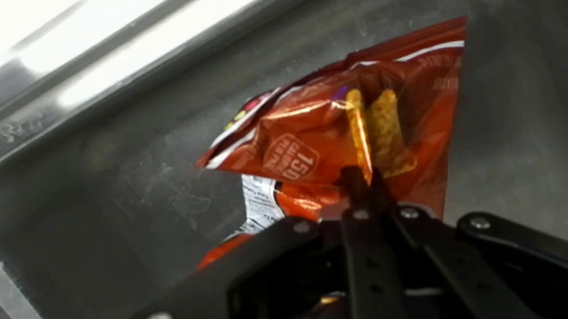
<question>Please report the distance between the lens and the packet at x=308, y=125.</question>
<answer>The z-distance from the camera to the packet at x=308, y=125 is 0.159 m.</answer>
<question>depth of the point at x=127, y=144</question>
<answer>Seen from the camera, the point at x=127, y=144 lies at a depth of 0.354 m.</answer>
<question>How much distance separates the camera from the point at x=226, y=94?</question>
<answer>The point at x=226, y=94 sits 0.335 m from the camera.</answer>
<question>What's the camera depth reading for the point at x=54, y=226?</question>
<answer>From where the picture was taken, the point at x=54, y=226 is about 0.303 m away.</answer>
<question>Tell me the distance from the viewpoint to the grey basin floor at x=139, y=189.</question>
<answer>The grey basin floor at x=139, y=189 is at a depth of 0.372 m.</answer>
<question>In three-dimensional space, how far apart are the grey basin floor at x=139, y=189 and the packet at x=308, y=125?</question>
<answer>The packet at x=308, y=125 lies at a distance from the grey basin floor at x=139, y=189 of about 0.255 m.</answer>
